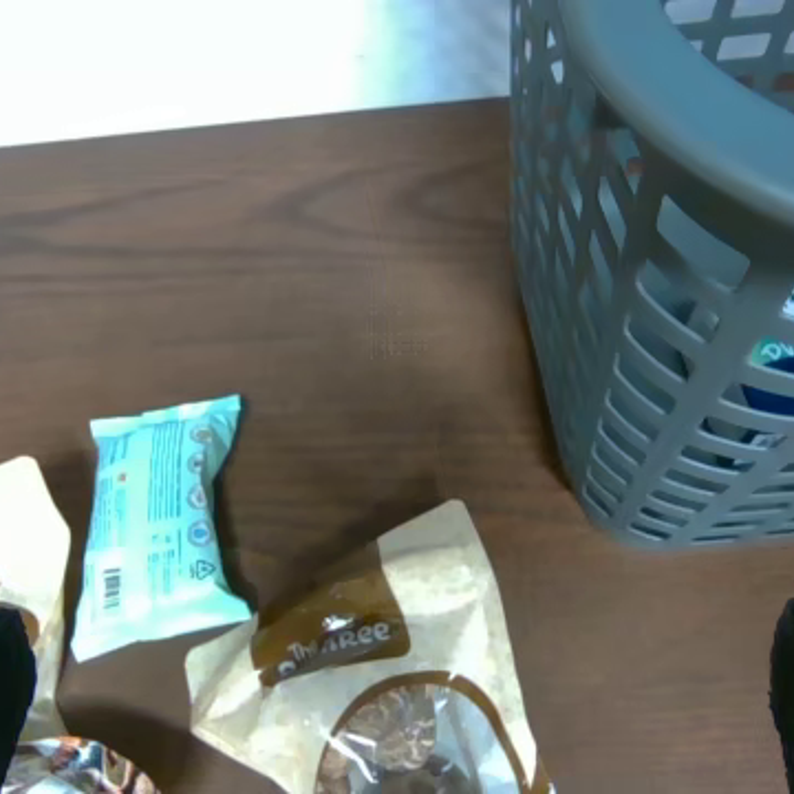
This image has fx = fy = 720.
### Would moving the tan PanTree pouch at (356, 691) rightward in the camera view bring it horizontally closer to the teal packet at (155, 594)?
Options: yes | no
no

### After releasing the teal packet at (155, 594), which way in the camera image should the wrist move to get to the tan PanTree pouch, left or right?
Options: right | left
right

